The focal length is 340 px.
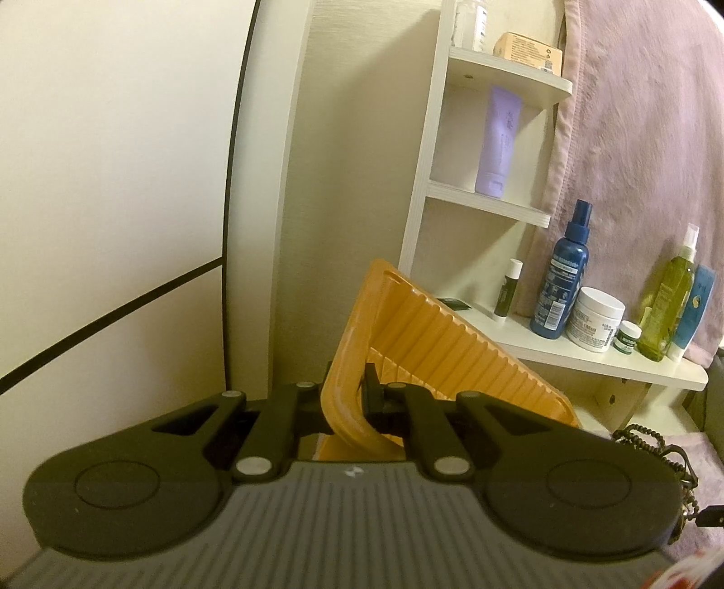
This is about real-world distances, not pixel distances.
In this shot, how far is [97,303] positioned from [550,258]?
0.453 meters

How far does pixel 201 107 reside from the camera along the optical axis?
272mm

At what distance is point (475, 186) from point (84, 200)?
13.32 inches

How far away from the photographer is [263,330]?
426mm

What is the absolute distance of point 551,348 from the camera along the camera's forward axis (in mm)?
307

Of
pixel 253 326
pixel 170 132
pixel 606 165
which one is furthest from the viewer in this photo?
pixel 253 326

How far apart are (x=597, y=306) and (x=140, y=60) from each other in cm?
49.2

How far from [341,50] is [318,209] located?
0.202m

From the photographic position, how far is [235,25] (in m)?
0.264

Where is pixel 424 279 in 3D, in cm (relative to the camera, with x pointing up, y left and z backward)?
(1.0, -8.7, -40.0)

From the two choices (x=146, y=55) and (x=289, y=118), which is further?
(x=289, y=118)

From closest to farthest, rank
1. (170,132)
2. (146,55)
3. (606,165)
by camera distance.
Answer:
(146,55) < (170,132) < (606,165)

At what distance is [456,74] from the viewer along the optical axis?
27.2cm

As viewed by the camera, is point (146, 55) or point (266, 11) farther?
point (266, 11)

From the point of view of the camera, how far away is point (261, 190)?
368mm

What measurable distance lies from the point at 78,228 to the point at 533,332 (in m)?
0.440

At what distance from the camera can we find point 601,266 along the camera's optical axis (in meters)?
0.321

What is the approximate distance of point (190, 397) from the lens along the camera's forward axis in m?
0.362

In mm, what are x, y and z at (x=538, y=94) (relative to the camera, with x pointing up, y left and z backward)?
(191, -184, -254)

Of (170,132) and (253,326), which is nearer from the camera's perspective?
(170,132)

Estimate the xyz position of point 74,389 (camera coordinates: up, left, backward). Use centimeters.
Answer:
(-8.0, 21.8, -18.6)

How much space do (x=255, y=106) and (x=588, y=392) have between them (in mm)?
591

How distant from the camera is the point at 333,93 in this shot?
346mm
